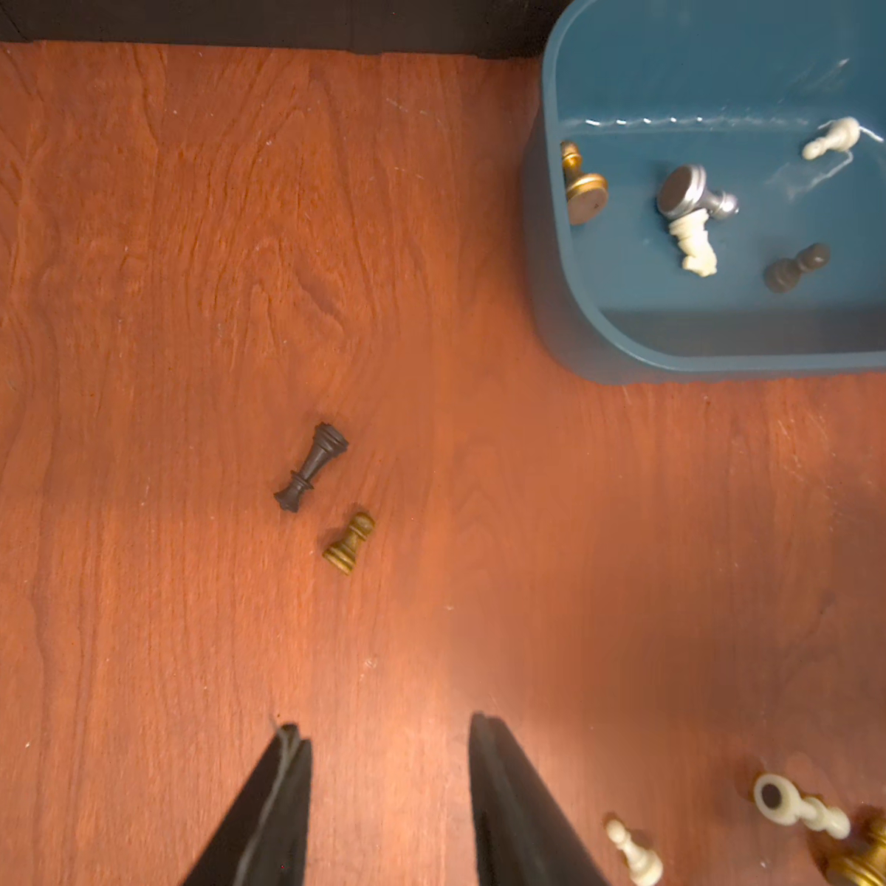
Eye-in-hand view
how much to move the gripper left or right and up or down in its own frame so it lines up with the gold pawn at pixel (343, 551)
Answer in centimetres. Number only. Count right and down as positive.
(-2.5, 5.8)
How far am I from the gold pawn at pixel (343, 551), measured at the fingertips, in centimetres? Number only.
14.0
